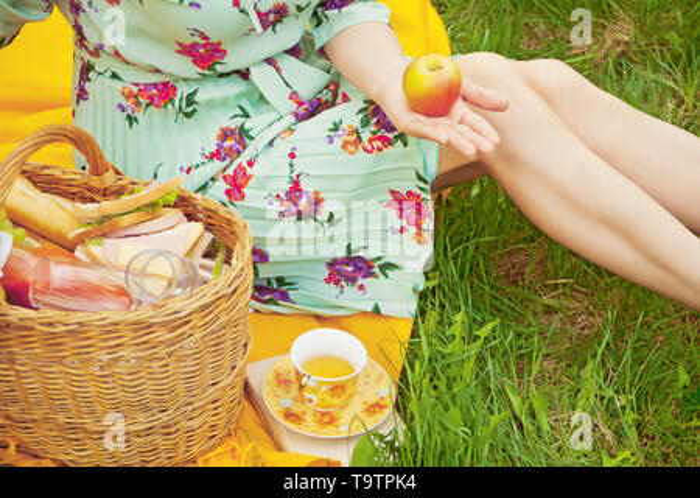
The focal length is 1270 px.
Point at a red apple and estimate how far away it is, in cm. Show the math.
Location: (431, 84)
Endpoints: (430, 115), (434, 55)
Size in the image = √((434 - 430)² + (115 - 55)²) = 60 px
True size ≈ 6.8 cm
Distance from the camera = focal length × true size / size in the image = 1270 × 6.8 / 60 = 143.9 cm
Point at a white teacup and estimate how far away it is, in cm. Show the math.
Location: (327, 385)
Endpoints: (322, 410), (332, 329)
Size in the image = √((332 - 322)² + (410 - 329)²) = 82 px
True size ≈ 9.2 cm
Distance from the camera = focal length × true size / size in the image = 1270 × 9.2 / 82 = 142.5 cm
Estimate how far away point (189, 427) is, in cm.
138.3
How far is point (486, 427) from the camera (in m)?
1.436
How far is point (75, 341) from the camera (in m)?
1.253
